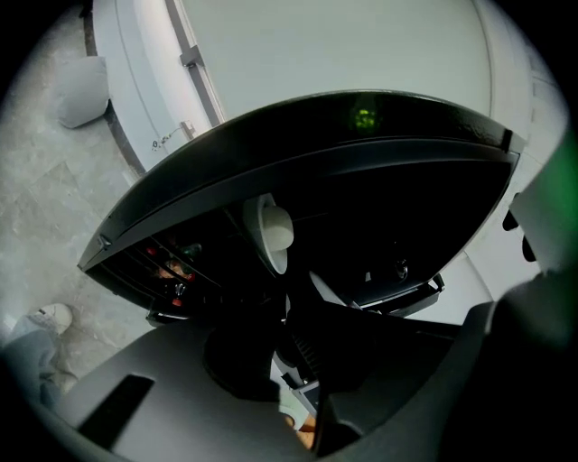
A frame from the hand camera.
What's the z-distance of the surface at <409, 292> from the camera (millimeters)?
235 millimeters, roughly.
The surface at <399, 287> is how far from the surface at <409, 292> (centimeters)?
Best guess: 3.1 centimeters.
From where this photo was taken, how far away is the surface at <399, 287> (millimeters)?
244 millimeters from the camera.
